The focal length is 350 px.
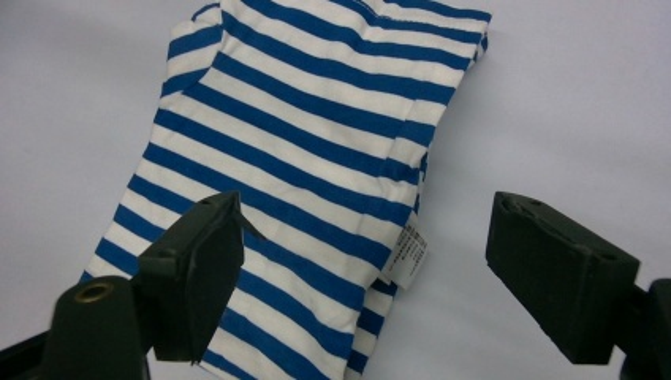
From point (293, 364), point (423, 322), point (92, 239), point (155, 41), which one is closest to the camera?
point (293, 364)

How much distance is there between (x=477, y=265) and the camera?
16.1 centimetres

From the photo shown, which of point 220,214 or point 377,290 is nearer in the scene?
point 220,214

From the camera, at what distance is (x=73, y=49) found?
0.723 feet

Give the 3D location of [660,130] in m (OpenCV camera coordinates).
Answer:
(0.158, -0.028, 0.166)

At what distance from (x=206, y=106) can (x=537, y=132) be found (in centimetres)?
16.7

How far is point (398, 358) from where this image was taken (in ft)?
0.510

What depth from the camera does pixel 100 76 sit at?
8.38 inches

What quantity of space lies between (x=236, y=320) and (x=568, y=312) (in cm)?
12.8

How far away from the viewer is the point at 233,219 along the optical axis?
0.087m

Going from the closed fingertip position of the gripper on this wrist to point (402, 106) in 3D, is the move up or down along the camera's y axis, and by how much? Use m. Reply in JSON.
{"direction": "up", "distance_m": 0.042}

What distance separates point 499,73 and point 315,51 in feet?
0.322

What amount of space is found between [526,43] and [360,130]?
0.362ft

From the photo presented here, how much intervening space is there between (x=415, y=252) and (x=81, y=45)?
0.243 metres

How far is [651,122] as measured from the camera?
6.58 inches

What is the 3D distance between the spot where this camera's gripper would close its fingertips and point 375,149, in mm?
47

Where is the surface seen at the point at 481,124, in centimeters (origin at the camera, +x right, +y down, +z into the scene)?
(7.6, -3.4, 17.7)

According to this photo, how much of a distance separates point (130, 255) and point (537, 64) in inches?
9.14

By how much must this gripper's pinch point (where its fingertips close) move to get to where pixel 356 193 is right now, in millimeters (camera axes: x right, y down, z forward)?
(1, -5, 39)

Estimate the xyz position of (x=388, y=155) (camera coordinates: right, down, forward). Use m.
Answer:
(0.022, -0.014, 0.144)

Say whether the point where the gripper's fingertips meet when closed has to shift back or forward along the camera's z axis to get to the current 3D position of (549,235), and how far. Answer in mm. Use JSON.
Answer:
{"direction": "back", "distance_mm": 39}

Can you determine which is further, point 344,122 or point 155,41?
point 155,41

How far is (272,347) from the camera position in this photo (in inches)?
5.62

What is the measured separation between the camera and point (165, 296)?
0.209 ft

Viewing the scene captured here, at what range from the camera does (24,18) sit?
0.762 ft

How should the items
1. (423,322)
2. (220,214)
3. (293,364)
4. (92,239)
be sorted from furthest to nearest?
(92,239), (423,322), (293,364), (220,214)
